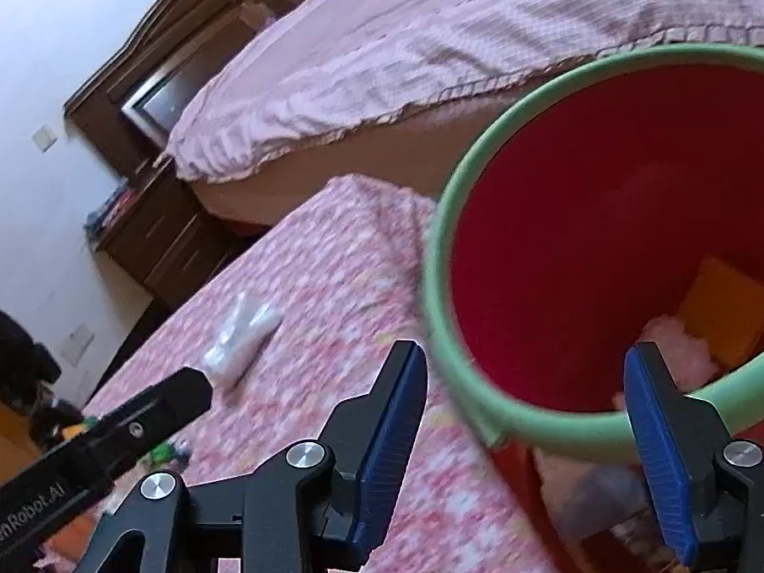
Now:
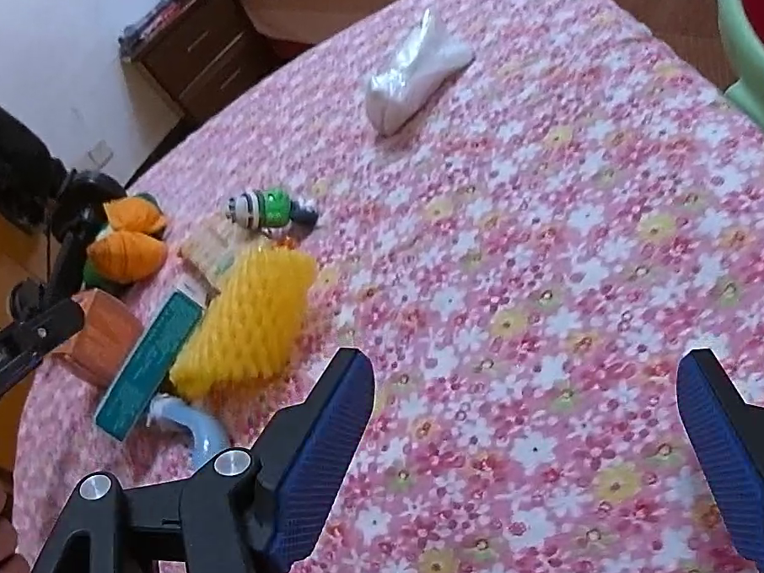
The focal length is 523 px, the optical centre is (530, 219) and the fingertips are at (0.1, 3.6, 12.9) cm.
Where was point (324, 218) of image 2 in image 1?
[193, 456]
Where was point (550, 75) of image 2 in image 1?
[315, 344]
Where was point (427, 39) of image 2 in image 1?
[241, 314]
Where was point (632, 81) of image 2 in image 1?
[355, 353]
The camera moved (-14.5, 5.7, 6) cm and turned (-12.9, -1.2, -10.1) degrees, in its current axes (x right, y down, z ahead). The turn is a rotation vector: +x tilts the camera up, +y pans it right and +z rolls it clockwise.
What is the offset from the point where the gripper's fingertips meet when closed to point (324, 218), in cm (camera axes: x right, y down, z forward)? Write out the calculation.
In image 1: (193, 456)
Lens distortion: too large to triangulate
Depth: about 25.4 cm
Right of the camera: about -10.6 cm
Down from the camera: about -0.1 cm
From the fingertips = (right, down, depth) - fingertips = (-10.6, -0.1, 25.4) - (0.1, 3.6, 12.9) = (-10.7, -3.7, 12.5) cm
Between the fingers? no
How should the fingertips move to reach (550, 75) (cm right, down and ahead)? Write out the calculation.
In image 1: (315, 344)
Lens distortion: too large to triangulate
Depth: about 25.7 cm
Right of the camera: about 1.0 cm
Down from the camera: about -7.3 cm
From the fingertips = (right, down, depth) - fingertips = (1.0, -7.3, 25.7) - (0.1, 3.6, 12.9) = (0.9, -10.9, 12.8) cm
Between the fingers? no
